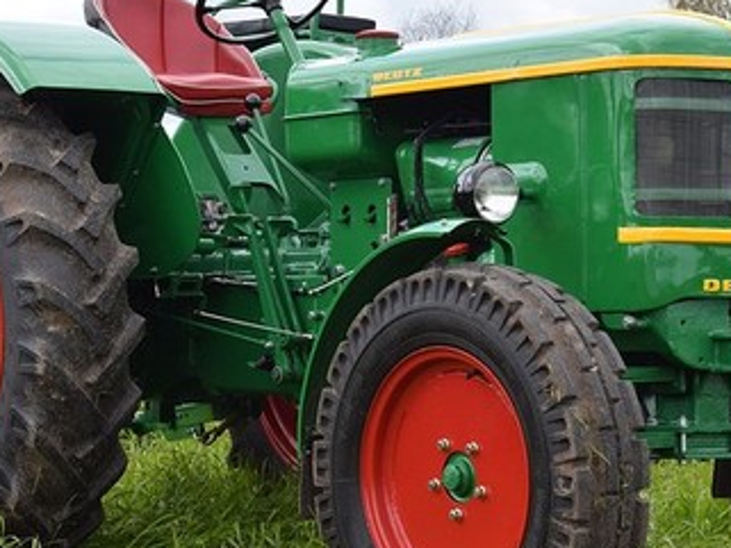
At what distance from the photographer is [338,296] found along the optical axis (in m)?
4.02

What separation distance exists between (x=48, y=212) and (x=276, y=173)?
1076 millimetres

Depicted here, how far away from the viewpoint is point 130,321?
4346 millimetres

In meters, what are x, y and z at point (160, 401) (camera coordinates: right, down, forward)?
(-0.63, 0.39, 5.16)

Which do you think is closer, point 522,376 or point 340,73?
point 522,376

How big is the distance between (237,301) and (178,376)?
347 mm

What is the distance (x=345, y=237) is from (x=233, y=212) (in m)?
0.53

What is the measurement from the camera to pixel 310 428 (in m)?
4.12

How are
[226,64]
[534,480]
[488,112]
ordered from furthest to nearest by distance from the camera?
[226,64]
[488,112]
[534,480]

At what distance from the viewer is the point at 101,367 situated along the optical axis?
4.27 meters

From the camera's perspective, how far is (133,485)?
5767 mm

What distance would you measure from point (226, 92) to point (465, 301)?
1774 mm

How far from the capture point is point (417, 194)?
437 centimetres

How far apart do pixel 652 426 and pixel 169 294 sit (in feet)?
5.61

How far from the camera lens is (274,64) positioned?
19.6 feet

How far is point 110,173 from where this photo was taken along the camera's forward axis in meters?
4.84

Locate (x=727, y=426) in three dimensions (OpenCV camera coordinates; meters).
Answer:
(0.85, 0.36, 3.86)

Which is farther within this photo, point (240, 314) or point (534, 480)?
point (240, 314)

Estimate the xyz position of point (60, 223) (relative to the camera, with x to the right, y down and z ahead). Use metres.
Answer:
(-0.79, -0.13, 4.31)

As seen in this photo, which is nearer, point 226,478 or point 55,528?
point 55,528

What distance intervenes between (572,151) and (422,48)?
2.14 feet

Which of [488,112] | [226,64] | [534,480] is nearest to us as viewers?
[534,480]

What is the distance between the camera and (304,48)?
5.80 meters
